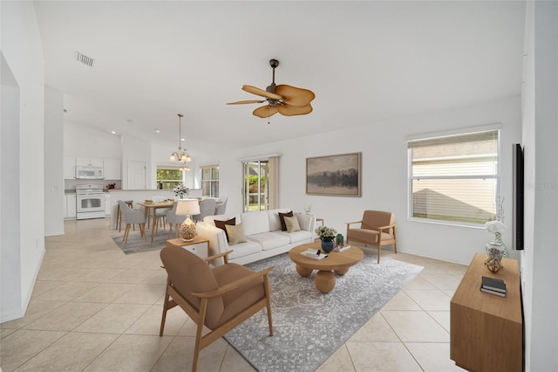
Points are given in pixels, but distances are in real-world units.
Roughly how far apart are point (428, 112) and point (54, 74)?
6.98m

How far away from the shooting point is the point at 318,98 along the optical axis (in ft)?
13.1

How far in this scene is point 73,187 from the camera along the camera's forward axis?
27.3 ft

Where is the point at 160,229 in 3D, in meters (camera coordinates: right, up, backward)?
(-3.35, -1.22, -6.47)

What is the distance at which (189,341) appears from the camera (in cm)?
191

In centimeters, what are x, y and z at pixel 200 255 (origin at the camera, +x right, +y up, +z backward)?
(-108, -95, -312)

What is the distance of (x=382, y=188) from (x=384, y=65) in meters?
2.50

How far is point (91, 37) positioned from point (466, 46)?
14.8 feet

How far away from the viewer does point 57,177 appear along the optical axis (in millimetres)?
5492

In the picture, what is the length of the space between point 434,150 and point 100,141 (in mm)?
10775

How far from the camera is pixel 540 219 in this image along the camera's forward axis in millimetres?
1098

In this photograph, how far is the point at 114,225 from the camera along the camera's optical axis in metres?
6.33

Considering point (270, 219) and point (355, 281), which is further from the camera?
point (270, 219)

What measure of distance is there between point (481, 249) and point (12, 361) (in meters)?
5.49

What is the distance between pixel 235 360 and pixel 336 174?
437 cm

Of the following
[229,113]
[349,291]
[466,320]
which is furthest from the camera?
[229,113]

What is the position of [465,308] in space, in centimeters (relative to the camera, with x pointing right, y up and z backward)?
(126, -83, -154)

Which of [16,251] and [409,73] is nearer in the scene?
[16,251]

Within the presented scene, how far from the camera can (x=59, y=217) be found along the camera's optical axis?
18.3 feet

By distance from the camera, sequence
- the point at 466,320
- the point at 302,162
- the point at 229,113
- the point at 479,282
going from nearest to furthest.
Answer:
the point at 466,320 → the point at 479,282 → the point at 229,113 → the point at 302,162

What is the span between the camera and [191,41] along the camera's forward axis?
282 cm

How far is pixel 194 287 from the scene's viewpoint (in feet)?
5.16

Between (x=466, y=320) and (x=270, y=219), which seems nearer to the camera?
(x=466, y=320)
